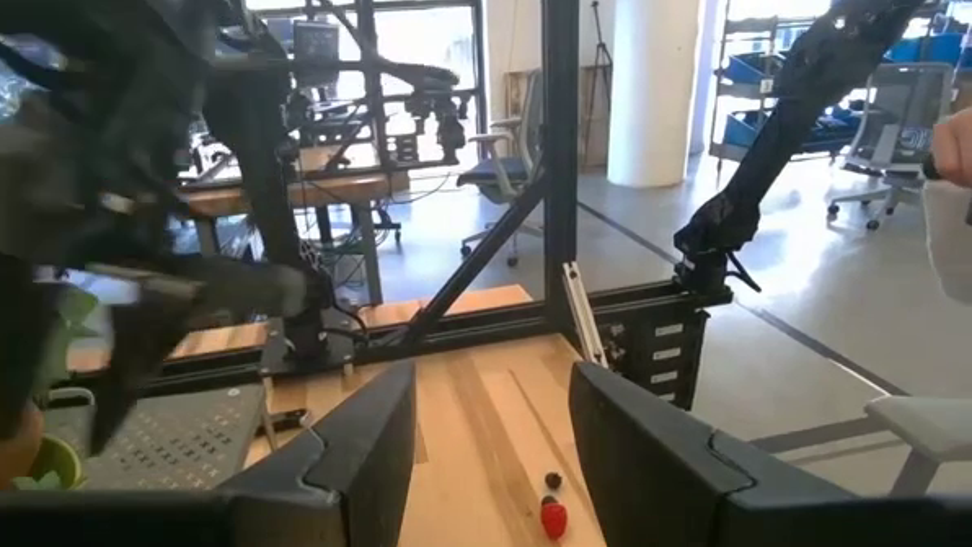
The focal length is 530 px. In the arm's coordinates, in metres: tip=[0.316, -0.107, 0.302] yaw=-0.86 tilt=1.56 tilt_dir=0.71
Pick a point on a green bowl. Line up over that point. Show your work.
Green bowl: pixel (48, 461)
Spot straight below the gripper: below the picture
Offset right in the picture: about -0.228 m
Offset up in the picture: about 0.125 m
Picture right, in the arm's axes = (cos(yaw), sin(yaw)) = (cos(-0.86), sin(-0.86)) = (0.652, -0.758)
Picture up, in the arm's axes = (-sin(yaw), cos(yaw)) = (0.758, 0.652)
Move = offset right * picture right + offset up * picture up = -0.228 * (0.652, -0.758) + 0.125 * (0.758, 0.652) = (-0.054, 0.254) m
Target = tip + move = (0.316, -0.107) + (-0.054, 0.254) = (0.262, 0.147) m
Length of the move = sqrt((-0.054)^2 + 0.254^2) = 0.260 m
Lined up already (within 0.02 m)? 0.260 >= 0.02, so no
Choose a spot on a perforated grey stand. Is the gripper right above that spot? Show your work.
Perforated grey stand: pixel (196, 426)
Spot straight below the gripper: below the picture
Offset right in the picture: about -0.220 m
Offset up in the picture: about 0.244 m
Picture right, in the arm's axes = (cos(yaw), sin(yaw)) = (cos(-0.86), sin(-0.86)) = (0.652, -0.758)
Picture up, in the arm's axes = (-sin(yaw), cos(yaw)) = (0.758, 0.652)
Move = offset right * picture right + offset up * picture up = -0.220 * (0.652, -0.758) + 0.244 * (0.758, 0.652) = (0.042, 0.326) m
Target = tip + move = (0.316, -0.107) + (0.042, 0.326) = (0.358, 0.219) m
Length of the move = sqrt(0.042^2 + 0.326^2) = 0.329 m
Lined up (within 0.02 m)? 0.329 >= 0.02, so no
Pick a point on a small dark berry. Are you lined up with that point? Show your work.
Small dark berry: pixel (550, 480)
Spot straight below the gripper: below the picture
Offset right in the picture: about 0.059 m
Offset up in the picture: about 0.311 m
Picture right, in the arm's axes = (cos(yaw), sin(yaw)) = (cos(-0.86), sin(-0.86)) = (0.652, -0.758)
Picture up, in the arm's axes = (-sin(yaw), cos(yaw)) = (0.758, 0.652)
Move = offset right * picture right + offset up * picture up = 0.059 * (0.652, -0.758) + 0.311 * (0.758, 0.652) = (0.274, 0.158) m
Target = tip + move = (0.316, -0.107) + (0.274, 0.158) = (0.590, 0.051) m
Length of the move = sqrt(0.274^2 + 0.158^2) = 0.316 m
Lined up (within 0.02 m)? 0.316 >= 0.02, so no
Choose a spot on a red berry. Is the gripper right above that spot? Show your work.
Red berry: pixel (556, 516)
Spot straight below the gripper: below the picture
Offset right in the picture: about 0.057 m
Offset up in the picture: about 0.259 m
Picture right, in the arm's axes = (cos(yaw), sin(yaw)) = (cos(-0.86), sin(-0.86)) = (0.652, -0.758)
Picture up, in the arm's axes = (-sin(yaw), cos(yaw)) = (0.758, 0.652)
Move = offset right * picture right + offset up * picture up = 0.057 * (0.652, -0.758) + 0.259 * (0.758, 0.652) = (0.233, 0.126) m
Target = tip + move = (0.316, -0.107) + (0.233, 0.126) = (0.549, 0.019) m
Length of the move = sqrt(0.233^2 + 0.126^2) = 0.265 m
Lined up (within 0.02 m)? 0.265 >= 0.02, so no
